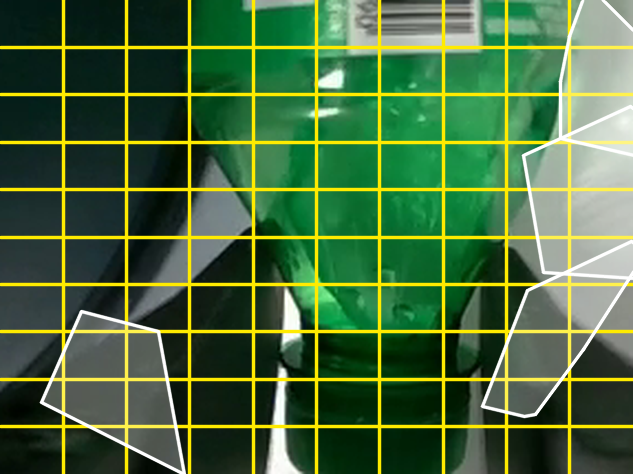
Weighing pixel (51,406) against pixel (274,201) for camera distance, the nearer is pixel (51,406).
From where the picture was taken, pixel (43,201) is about 17.5 cm away.
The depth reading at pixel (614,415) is 7.5 cm.
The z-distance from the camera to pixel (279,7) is 10.9 cm.
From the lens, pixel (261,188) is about 12.0 cm away.
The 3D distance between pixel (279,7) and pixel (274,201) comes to 2.6 cm.
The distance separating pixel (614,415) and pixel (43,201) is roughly 13.0 cm.
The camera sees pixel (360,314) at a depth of 12.0 cm.
